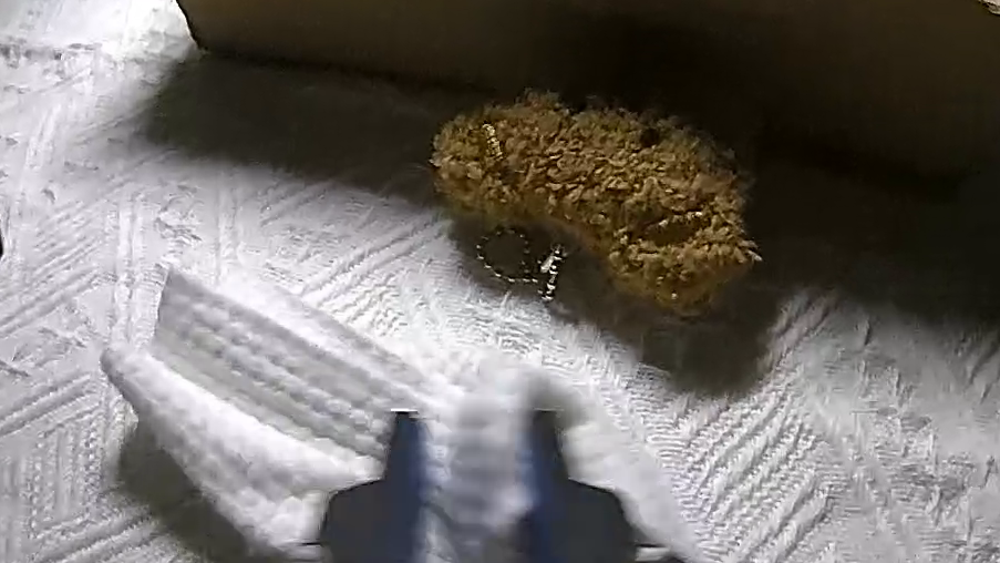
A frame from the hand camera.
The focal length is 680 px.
[request] The white cloth at pixel column 303, row 405 is the target. Which way does the brown fuzzy toy at pixel column 591, row 205 have to move in the image to reach it, right or left?
[reply] left
[request] Would the brown fuzzy toy at pixel column 591, row 205 be narrow enough for fingers opened to 0.08 m? Write 1 for yes and 0 for no.
[reply] 1
[request] is the white cloth at pixel column 303, row 405 down or up from the brown fuzzy toy at pixel column 591, row 205 in the photo? one word answer
[reply] down
